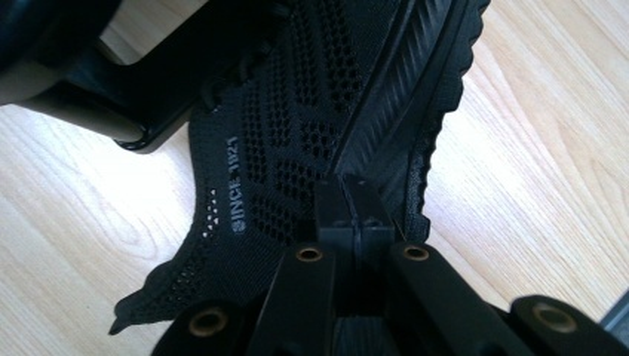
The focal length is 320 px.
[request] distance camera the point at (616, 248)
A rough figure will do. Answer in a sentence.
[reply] Looking through the camera, the point at (616, 248) is about 20 cm away.
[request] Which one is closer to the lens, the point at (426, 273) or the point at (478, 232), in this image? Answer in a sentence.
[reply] Of the point at (426, 273) and the point at (478, 232), the one in front from the camera's view is the point at (426, 273).
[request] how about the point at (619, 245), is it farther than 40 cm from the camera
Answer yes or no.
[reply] No
